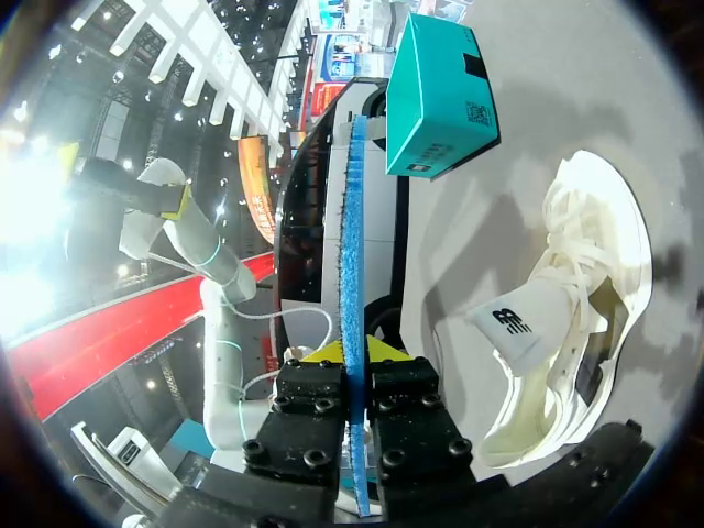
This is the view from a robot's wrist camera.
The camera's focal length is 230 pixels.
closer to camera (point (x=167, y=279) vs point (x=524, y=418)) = point (x=524, y=418)
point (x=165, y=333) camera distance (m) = 3.5
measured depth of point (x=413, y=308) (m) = 0.8
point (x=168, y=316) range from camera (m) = 3.7
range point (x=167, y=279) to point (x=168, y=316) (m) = 0.8
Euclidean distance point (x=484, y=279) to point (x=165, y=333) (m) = 5.6
